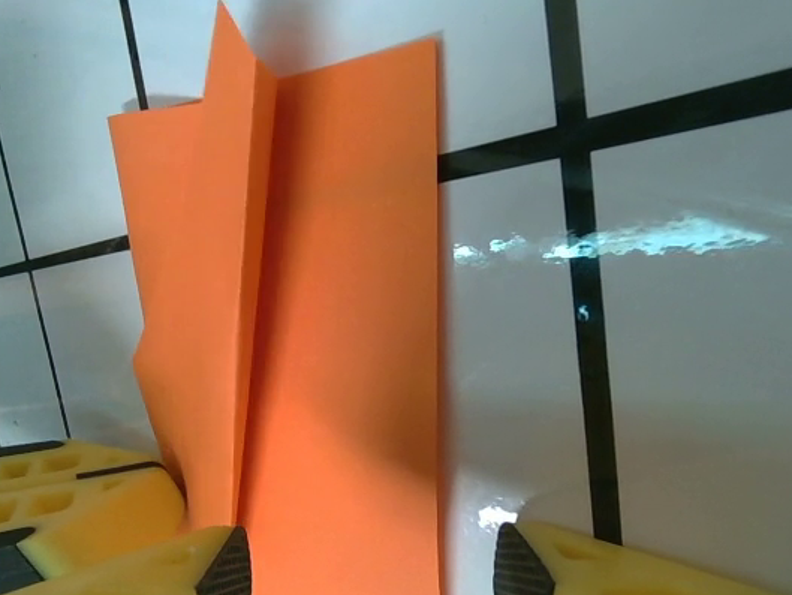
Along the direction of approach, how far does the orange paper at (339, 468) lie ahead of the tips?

0.023m.

